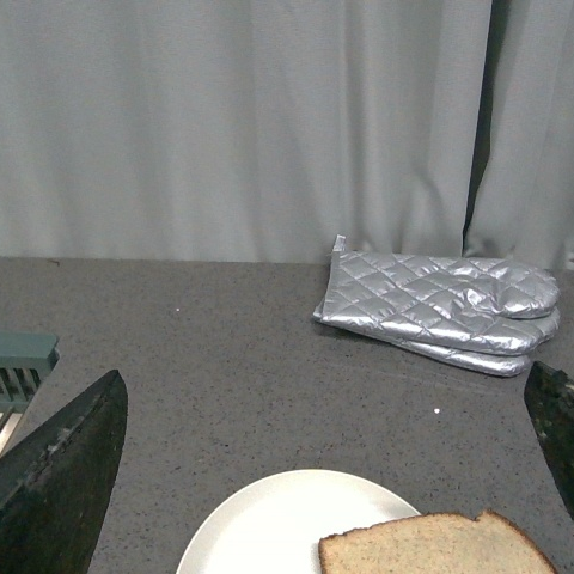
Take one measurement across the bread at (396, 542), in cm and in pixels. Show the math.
Physical span ≈ 13.5 cm
Edges: (319, 542), (532, 542)
Span in the image = 532 − 319 = 213 px
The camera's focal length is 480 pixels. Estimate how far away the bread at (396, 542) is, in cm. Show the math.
Distance = focal length × physical span ÷ span in the image = 480 × 13.5 ÷ 213 = 30.4 cm
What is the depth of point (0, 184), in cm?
58.5
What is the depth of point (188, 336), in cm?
51.4
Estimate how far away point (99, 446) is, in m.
0.085
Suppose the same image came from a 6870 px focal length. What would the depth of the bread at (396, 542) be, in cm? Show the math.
Distance = focal length × physical span ÷ span in the image = 6870 × 13.5 ÷ 213 = 435.4 cm
